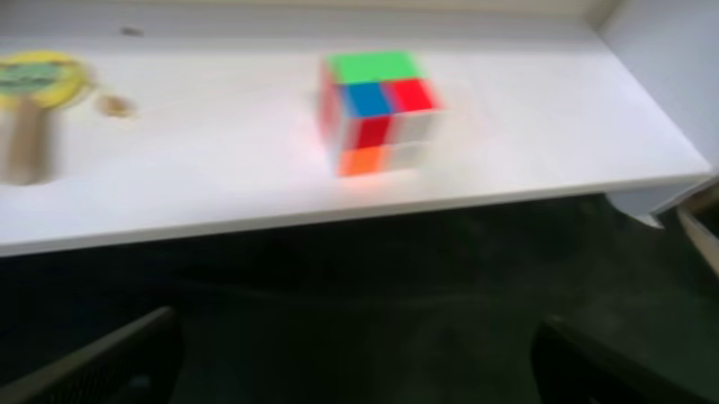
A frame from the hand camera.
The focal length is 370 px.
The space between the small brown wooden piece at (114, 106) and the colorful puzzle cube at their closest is 0.11 meters.
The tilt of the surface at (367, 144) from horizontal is 89°.
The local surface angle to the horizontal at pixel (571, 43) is 0°.
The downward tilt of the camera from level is 56°.
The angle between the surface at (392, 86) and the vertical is 90°.
